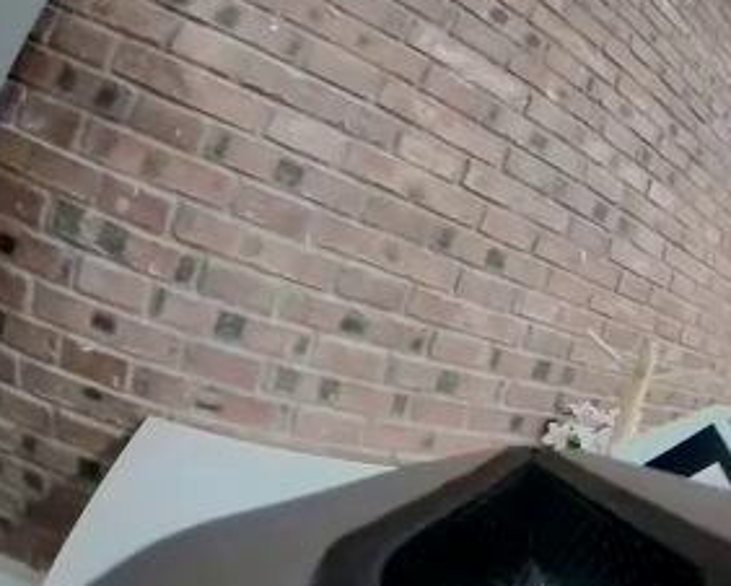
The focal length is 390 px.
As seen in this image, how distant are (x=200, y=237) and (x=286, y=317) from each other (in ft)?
0.55

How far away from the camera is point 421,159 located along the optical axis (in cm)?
61.7

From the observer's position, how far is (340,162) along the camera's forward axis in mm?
599

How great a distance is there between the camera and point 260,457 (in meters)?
0.61

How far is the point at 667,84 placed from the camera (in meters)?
0.66

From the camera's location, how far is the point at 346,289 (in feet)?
2.07

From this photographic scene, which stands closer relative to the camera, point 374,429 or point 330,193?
point 330,193

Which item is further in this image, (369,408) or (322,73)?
(369,408)

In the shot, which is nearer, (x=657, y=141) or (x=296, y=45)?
(x=296, y=45)

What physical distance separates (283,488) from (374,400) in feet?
0.65

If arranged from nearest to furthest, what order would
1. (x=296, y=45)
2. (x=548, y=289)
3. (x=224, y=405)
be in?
(x=296, y=45)
(x=224, y=405)
(x=548, y=289)

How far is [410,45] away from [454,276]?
39.4 centimetres

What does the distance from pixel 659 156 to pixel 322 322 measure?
0.81 metres

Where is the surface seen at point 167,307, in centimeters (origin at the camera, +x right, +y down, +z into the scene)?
(-28.7, 2.2, 59.4)

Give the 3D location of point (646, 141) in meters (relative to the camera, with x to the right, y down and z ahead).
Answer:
(0.606, -0.351, 0.680)

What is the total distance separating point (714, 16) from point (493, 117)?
875 millimetres

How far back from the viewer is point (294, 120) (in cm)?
57.9

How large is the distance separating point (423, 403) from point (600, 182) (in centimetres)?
56.1

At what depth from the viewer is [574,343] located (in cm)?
72.4

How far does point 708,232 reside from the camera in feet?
2.49

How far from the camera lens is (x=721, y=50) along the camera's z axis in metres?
0.68

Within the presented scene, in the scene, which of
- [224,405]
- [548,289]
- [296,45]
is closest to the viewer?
[296,45]

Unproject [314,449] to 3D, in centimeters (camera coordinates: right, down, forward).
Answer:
(-9.2, 25.5, 66.3)
